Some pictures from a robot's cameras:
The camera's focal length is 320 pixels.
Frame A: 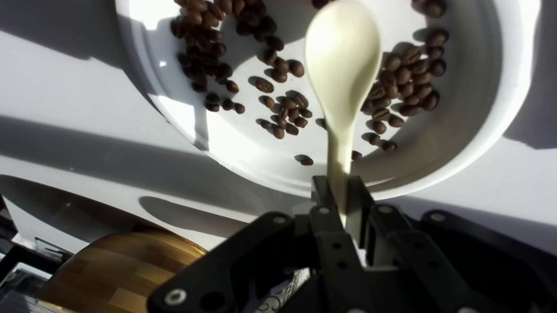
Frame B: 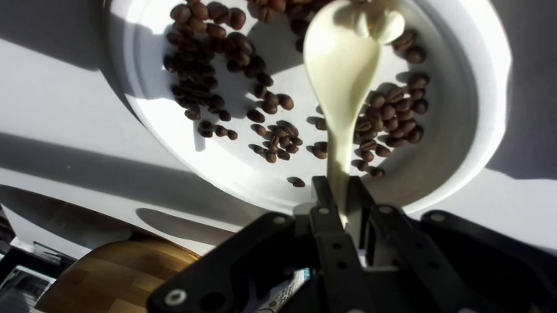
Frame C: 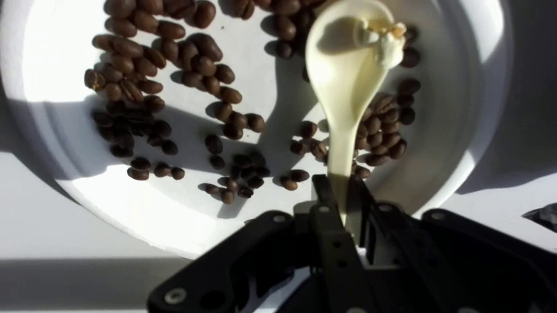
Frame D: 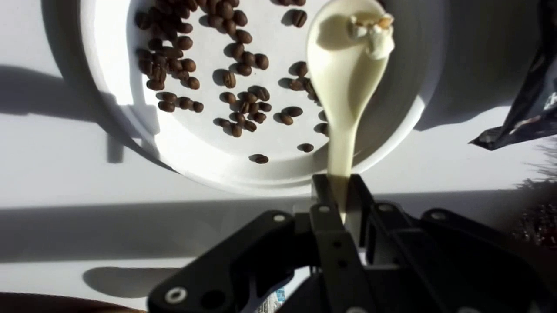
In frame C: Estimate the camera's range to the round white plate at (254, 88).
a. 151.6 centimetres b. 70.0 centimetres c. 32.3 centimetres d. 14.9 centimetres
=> d. 14.9 centimetres
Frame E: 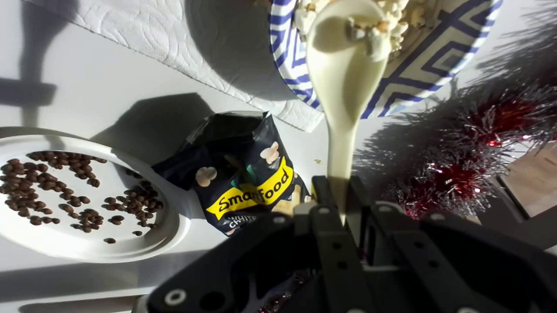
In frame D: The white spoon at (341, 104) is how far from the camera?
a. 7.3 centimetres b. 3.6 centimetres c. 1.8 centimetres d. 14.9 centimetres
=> d. 14.9 centimetres
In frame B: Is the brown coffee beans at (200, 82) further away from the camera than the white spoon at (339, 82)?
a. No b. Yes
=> b. Yes
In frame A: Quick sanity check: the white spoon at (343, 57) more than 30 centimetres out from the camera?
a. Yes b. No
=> b. No
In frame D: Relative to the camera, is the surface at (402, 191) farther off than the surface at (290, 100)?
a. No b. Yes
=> b. Yes
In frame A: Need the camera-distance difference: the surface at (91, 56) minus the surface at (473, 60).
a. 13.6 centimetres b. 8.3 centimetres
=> b. 8.3 centimetres
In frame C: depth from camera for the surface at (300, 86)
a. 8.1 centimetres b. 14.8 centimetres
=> b. 14.8 centimetres
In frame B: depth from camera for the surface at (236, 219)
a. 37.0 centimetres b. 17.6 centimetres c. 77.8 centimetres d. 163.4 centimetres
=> a. 37.0 centimetres
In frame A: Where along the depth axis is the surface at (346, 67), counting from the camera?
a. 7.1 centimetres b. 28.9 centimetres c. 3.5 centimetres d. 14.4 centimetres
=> d. 14.4 centimetres
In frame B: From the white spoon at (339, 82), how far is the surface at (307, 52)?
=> 2.0 centimetres
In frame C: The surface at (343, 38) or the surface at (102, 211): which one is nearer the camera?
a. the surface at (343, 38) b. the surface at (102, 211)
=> a. the surface at (343, 38)
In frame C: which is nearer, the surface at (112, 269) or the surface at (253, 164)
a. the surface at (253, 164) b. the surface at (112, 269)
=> a. the surface at (253, 164)
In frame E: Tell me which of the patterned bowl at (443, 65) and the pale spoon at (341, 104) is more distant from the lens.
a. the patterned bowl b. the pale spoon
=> a. the patterned bowl
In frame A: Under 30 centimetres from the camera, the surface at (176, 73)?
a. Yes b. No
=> a. Yes
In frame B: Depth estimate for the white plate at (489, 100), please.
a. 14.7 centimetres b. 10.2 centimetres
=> a. 14.7 centimetres
